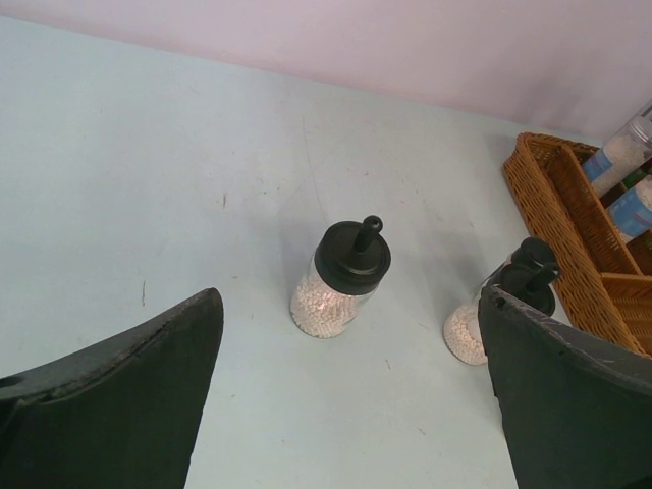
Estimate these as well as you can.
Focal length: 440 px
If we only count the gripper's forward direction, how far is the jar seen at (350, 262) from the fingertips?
133 millimeters.
